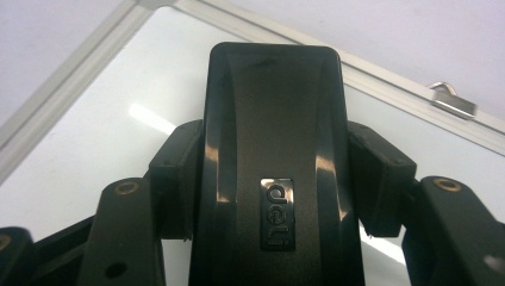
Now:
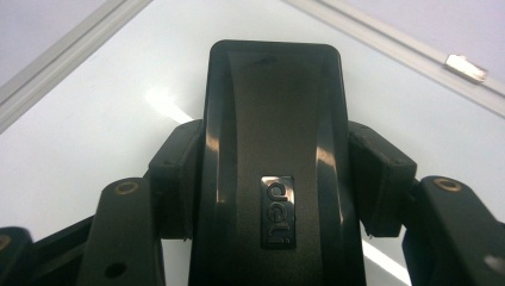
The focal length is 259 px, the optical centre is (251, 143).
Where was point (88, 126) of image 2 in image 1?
[50, 220]
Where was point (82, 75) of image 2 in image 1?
[38, 157]
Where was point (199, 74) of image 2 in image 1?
hidden
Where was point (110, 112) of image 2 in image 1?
[73, 199]
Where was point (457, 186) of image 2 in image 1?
on the gripper
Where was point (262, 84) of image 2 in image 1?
moved
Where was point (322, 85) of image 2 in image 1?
moved
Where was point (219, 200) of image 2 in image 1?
moved
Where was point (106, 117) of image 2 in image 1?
[70, 206]
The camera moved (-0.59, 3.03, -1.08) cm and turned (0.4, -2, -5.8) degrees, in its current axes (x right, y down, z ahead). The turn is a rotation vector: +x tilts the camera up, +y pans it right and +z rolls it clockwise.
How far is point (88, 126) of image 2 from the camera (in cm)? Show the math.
In image 1: (50, 220)
Lens distortion: small
Without the rotation = (50, 220) rotated by (-0.4, 2, 5.8) degrees = (57, 200)
Shift in y = 200 - 126 = 74 px
Pixels from centre = 200 - 143 = 57 px
Depth = (focal length * move down - pixels from centre * move ahead) / shift = (259 * 3.03 - 57 * (-1.08)) / 74 = (784.77 - (-61.56)) / 74 = 846.33 / 74 = 11.4 cm
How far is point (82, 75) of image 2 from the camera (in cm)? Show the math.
In image 1: (38, 157)
Lens distortion: small
Without the rotation = (38, 157) rotated by (-0.4, 2, 5.8) degrees = (52, 138)
Shift in y = 138 - 75 = 63 px
Pixels from centre = 138 - 143 = -5 px
Depth = (focal length * move down - pixels from centre * move ahead) / shift = (259 * 3.03 - (-5) * (-1.08)) / 63 = (784.77 - 5.4) / 63 = 779.37 / 63 = 12.4 cm
